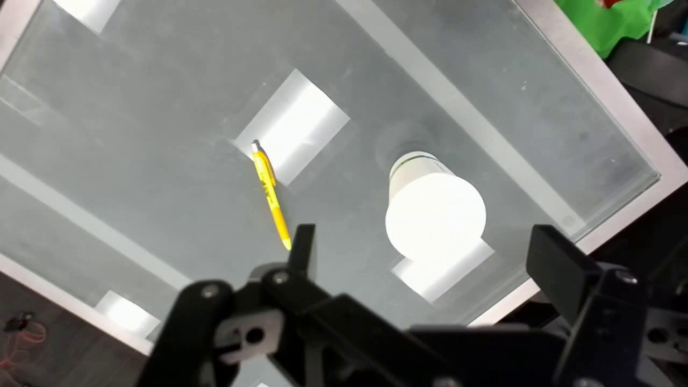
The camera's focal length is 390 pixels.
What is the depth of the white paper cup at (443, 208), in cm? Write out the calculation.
Real size ≈ 8.8 cm
Edges: (389, 203), (486, 212)
Size in the image = √((486 − 389)² + (212 − 203)²) = 97 px
Distance from the camera = focal length × real size ÷ size in the image = 390 × 8.8 ÷ 97 = 35.4 cm
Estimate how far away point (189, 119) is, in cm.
42.7
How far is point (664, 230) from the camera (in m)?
1.043
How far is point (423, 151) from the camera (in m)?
0.443
